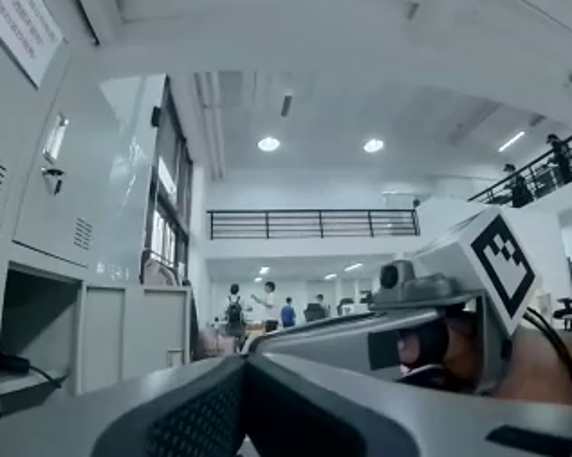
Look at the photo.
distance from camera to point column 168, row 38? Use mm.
It's about 1254mm away.
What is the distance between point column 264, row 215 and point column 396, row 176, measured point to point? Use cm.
It's about 381.3cm.
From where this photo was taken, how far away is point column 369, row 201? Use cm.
That's 698.0cm.
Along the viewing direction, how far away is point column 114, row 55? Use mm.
It's roughly 1196mm from the lens.
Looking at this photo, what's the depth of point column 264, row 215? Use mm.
It's 6394mm away.
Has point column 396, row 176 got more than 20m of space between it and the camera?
No.
